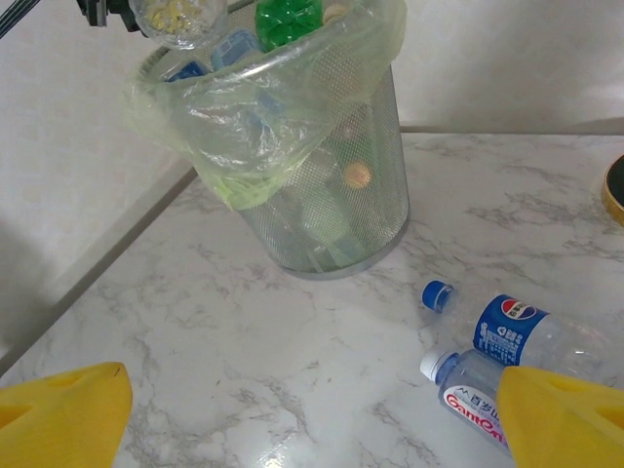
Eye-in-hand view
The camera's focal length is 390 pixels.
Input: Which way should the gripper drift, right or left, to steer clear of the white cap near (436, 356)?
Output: left
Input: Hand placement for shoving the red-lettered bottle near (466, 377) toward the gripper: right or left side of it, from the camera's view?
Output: right
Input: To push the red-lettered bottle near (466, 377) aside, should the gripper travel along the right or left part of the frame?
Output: right
